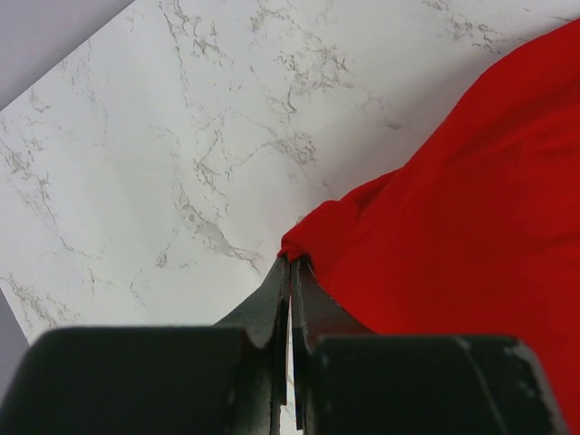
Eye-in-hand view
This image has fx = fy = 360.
Determine whether the spot at pixel (518, 306) is positioned at a distance of less than 300 millimetres from the camera.
a. Yes
b. No
a.
Estimate how far the spot at pixel (225, 94) lies from the spot at pixel (518, 306) in the physical scene.
a. 204 millimetres
b. 92 millimetres
c. 137 millimetres
d. 304 millimetres
a.
Could you estimate how far the spot at pixel (254, 179) is from the camera?
a. 134 millimetres
b. 80 millimetres
c. 223 millimetres
d. 48 millimetres
c.
What distance separates the spot at pixel (225, 94) from the camera?
a. 463 millimetres
b. 218 millimetres
b.
Is it the case that the spot at pixel (507, 208) lies farther from the camera than the spot at pixel (55, 245)?
a. No
b. Yes
a.
Can you tell me which is farther away, the spot at pixel (521, 70) or the spot at pixel (61, 133)?
a. the spot at pixel (521, 70)
b. the spot at pixel (61, 133)
b.
If you stretched a string from the spot at pixel (521, 70) straight to the spot at pixel (254, 179), how long would it be?
a. 243 millimetres
b. 91 millimetres
c. 149 millimetres
c.
